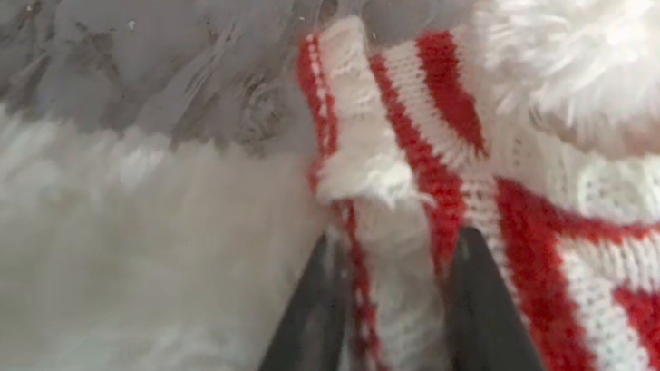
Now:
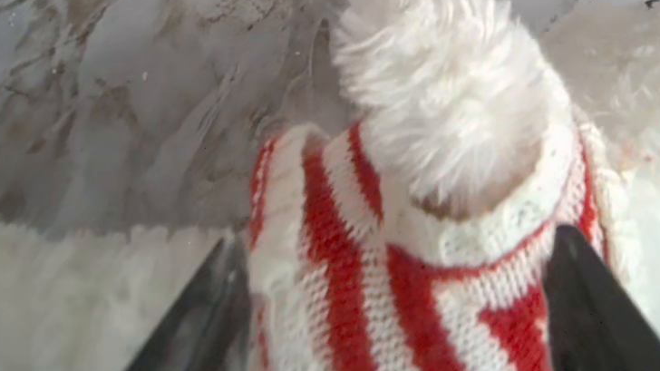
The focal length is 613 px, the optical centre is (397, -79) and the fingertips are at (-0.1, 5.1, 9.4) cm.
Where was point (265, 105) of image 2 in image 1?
[262, 72]
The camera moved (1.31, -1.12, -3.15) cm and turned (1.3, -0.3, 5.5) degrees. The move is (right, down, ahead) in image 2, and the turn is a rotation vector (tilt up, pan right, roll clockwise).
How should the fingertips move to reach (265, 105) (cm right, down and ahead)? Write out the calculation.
Match in image 1: (262, 72)
Lens distortion: small
With the camera's turn undone = (262, 72) rotated by (-1.3, 0.3, -5.5) degrees = (280, 99)
Parallax in x = 280 - 265 = 15 px
Pixels from centre = 280 - 397 = -117 px
Depth = (focal length * move right - pixels from centre * move ahead) / parallax = (613 * 1.31 - (-117) * (-3.15)) / 15 = (803.03 - 368.55) / 15 = 434.48 / 15 = 29.0 cm
Right of the camera: about -6.2 cm
Down from the camera: about 8.1 cm
From the fingertips = (right, down, depth) - fingertips = (-6.2, 8.1, 29.0) - (-0.1, 5.1, 9.4) = (-6.1, 3.0, 19.6) cm
Is that point where the fingertips would close? no
